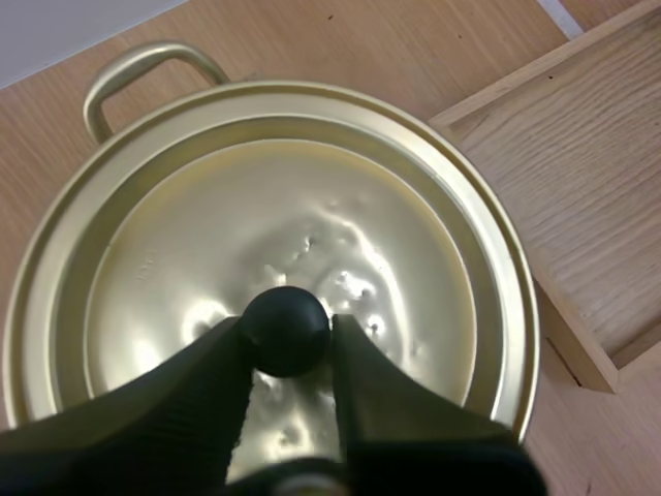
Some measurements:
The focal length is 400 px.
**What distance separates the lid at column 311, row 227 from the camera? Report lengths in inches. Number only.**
5.6

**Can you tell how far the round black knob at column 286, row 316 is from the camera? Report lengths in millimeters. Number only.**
119

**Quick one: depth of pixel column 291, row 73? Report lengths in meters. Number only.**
0.238

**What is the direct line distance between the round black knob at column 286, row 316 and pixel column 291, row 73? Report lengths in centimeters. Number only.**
17.2

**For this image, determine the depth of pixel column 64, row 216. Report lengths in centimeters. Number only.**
13.0

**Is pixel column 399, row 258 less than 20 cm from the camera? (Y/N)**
Y

